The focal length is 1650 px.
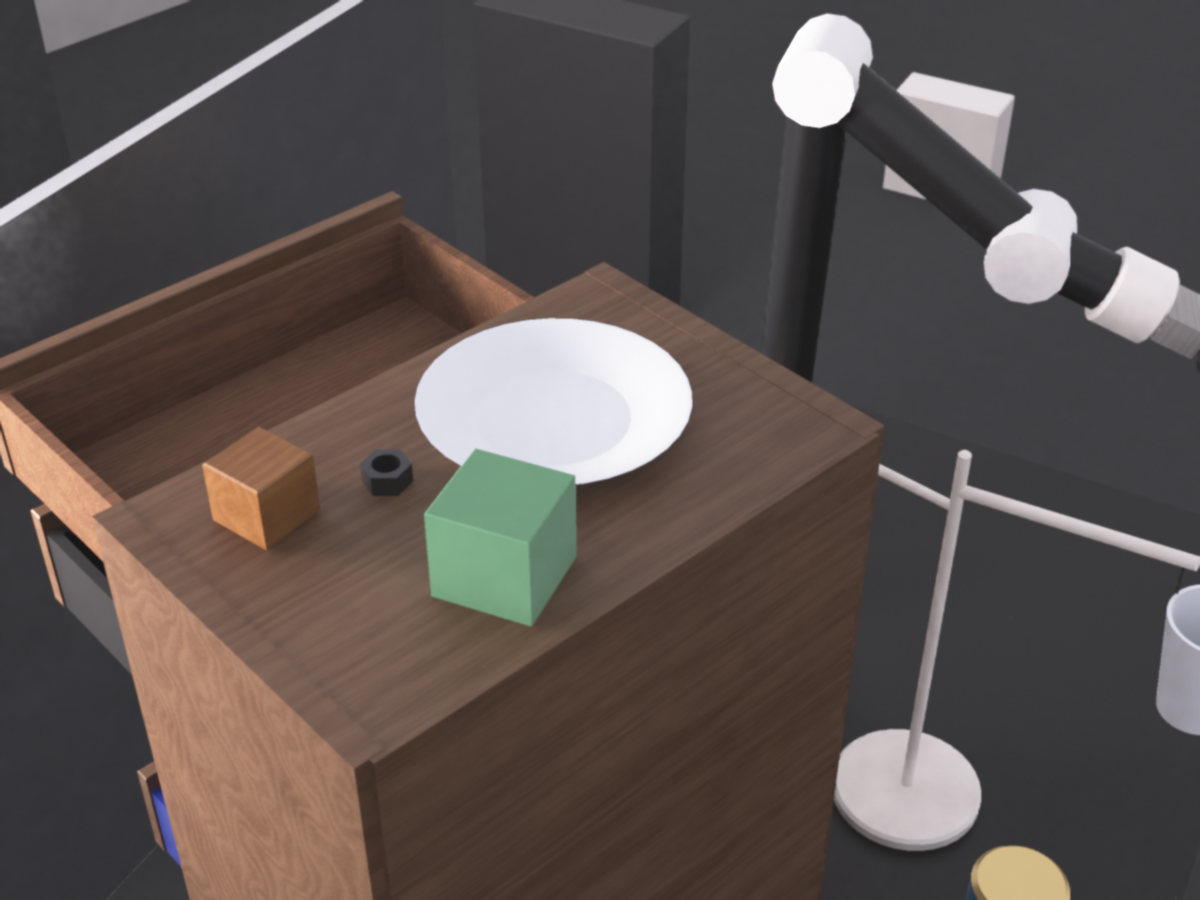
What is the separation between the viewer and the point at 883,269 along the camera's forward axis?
11.524 feet

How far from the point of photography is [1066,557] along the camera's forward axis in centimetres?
170.4

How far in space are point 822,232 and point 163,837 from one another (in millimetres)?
743

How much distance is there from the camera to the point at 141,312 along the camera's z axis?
1131 millimetres

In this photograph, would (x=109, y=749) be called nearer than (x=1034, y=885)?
No

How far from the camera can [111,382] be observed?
113.1 cm

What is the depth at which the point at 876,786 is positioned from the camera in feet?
4.764

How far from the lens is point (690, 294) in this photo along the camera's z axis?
3.438m

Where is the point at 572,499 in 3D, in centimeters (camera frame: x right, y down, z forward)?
(-1.4, 2.6, 87.3)

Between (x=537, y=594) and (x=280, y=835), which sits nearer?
(x=537, y=594)

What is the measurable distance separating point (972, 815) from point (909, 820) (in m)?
0.056

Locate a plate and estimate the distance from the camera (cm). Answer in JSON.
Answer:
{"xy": [556, 397], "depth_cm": 101.0}

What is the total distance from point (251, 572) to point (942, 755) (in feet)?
2.603

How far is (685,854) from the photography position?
1074 millimetres

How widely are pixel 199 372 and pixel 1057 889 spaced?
0.745 metres

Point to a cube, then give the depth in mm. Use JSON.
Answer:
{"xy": [502, 536], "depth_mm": 830}

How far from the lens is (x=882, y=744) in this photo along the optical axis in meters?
1.490

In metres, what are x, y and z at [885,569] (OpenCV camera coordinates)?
(0.292, 0.122, 1.690)

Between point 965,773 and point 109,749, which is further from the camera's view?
point 109,749
